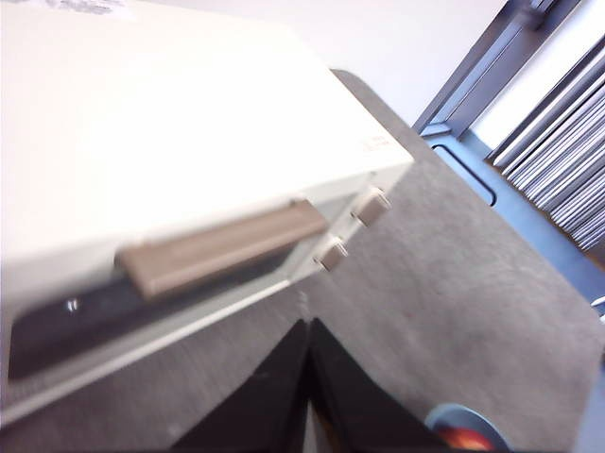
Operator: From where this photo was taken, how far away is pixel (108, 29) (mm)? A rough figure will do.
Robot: ~290mm
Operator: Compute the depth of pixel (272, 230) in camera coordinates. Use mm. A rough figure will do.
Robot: ~258mm
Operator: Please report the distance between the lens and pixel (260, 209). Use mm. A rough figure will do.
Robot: ~265mm
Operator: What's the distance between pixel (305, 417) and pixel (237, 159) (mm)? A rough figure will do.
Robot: ~177mm
